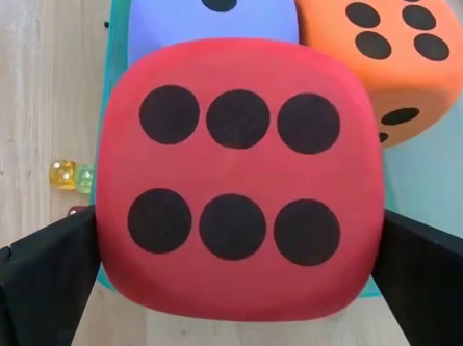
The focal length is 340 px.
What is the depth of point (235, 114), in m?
0.090
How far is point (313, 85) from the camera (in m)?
0.090
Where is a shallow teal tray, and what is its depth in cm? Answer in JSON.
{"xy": [451, 184], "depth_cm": 21.7}
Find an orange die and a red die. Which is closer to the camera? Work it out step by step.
Orange die: pixel (379, 22), depth ≈ 15.4 cm
Red die: pixel (240, 175), depth ≈ 8.8 cm
Compare the depths: 8.8 < 15.4
Closer: red die
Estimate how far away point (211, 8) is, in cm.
14.8
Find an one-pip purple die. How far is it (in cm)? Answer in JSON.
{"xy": [191, 6], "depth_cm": 14.8}
